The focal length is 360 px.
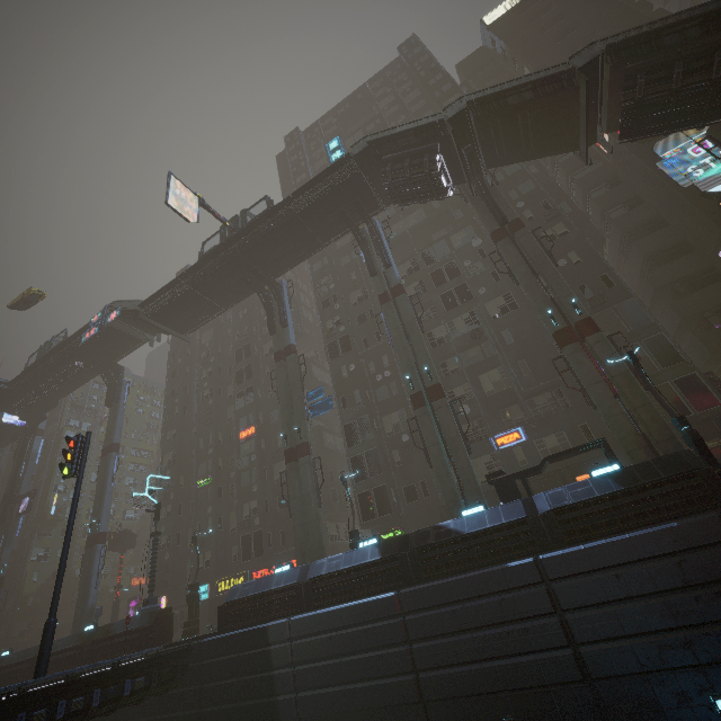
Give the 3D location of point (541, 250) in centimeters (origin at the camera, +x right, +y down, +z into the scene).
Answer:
(1158, -704, 2309)

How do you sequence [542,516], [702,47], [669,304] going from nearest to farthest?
[542,516], [702,47], [669,304]

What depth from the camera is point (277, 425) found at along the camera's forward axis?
37875 mm

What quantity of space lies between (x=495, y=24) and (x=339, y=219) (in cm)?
3694

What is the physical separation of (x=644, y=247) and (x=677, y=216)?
278 cm

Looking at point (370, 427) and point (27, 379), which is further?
point (27, 379)

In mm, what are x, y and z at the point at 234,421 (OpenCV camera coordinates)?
(-14384, 7031, 41281)

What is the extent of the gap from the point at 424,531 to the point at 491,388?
1466 centimetres

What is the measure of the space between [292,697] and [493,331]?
2634cm

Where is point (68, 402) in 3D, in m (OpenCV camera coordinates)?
(-52.81, 7.63, 65.12)

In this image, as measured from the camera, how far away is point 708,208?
24734mm

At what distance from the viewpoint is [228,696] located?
17.5m

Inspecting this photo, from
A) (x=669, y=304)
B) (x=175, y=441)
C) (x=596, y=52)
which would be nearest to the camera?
(x=596, y=52)

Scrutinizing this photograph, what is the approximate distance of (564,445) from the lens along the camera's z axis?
2445cm

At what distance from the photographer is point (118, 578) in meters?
40.8

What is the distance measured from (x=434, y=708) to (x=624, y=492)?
35.6 ft

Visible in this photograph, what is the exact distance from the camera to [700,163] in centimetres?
2589

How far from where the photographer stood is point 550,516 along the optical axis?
1436 cm

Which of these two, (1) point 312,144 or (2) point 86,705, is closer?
(2) point 86,705

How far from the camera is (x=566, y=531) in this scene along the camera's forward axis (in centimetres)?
1402

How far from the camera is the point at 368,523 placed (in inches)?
1073

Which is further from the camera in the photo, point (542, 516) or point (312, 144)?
point (312, 144)

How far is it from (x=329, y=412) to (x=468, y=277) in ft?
78.1
